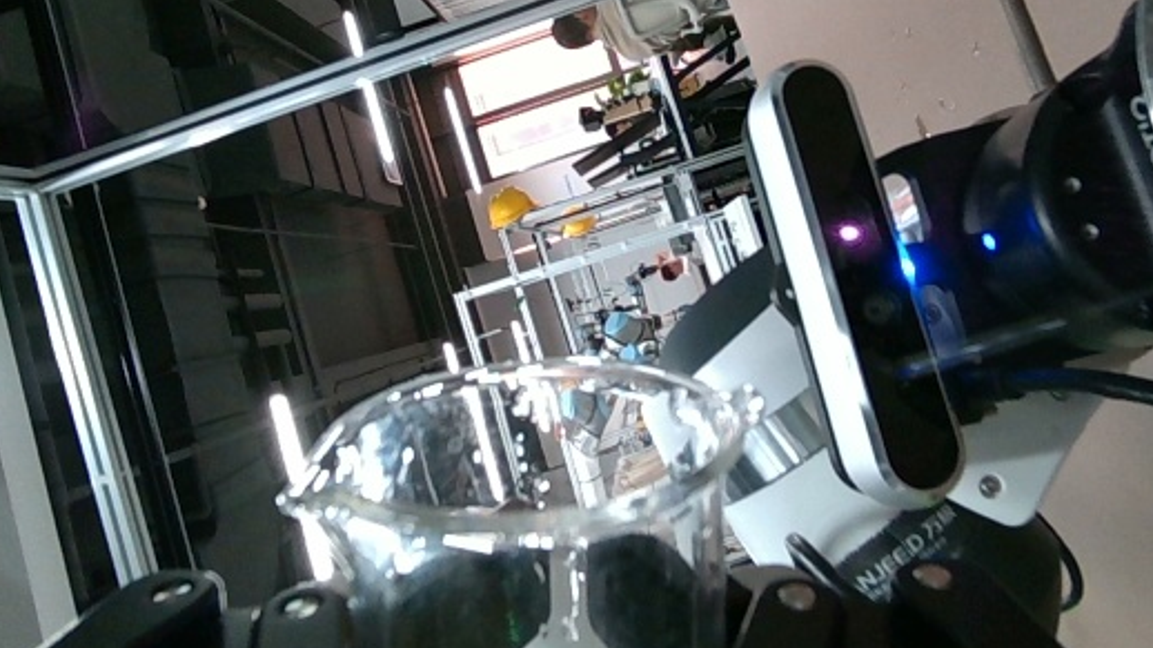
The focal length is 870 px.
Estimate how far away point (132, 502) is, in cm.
132.4
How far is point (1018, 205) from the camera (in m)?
0.169
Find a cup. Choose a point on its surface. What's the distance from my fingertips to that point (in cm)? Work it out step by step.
Where the fingertips would meet: pixel (573, 513), depth ≈ 16.4 cm
Cup: pixel (528, 553), depth ≈ 9.9 cm
Forward = object depth - fingertip depth = 9.9 - 16.4 = -6.5 cm
Right of the fingertips ≈ -0.1 cm
Down from the fingertips ≈ -1.9 cm
Distance = sqrt(forward^2 + right^2 + down^2) = sqrt((-6.5)^2 + (-0.1)^2 + (-1.9)^2) = 6.8 cm
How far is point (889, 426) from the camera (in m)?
0.167
